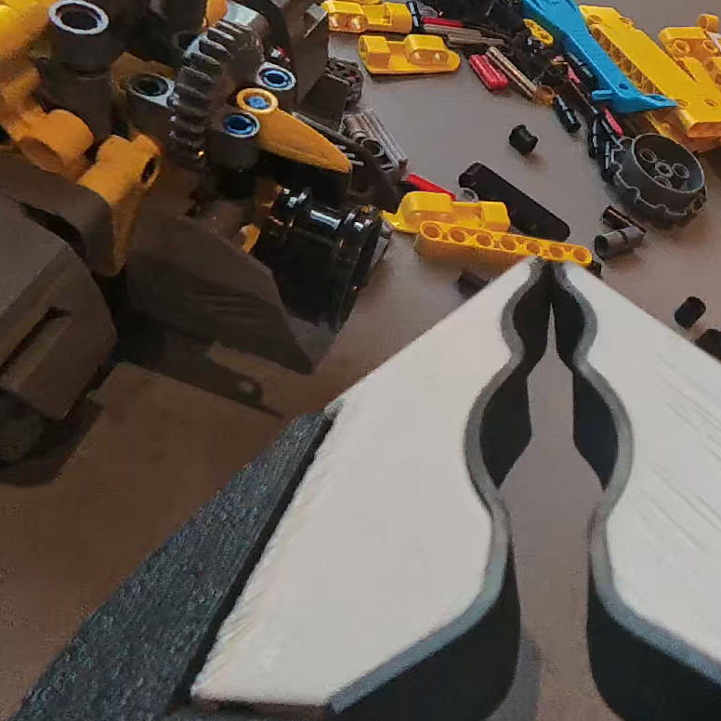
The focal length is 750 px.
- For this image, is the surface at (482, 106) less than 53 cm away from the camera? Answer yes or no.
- yes
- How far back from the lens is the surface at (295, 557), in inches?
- 3.2 in
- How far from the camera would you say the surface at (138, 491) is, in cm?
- 17.4 cm
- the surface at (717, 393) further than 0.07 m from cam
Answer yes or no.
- yes
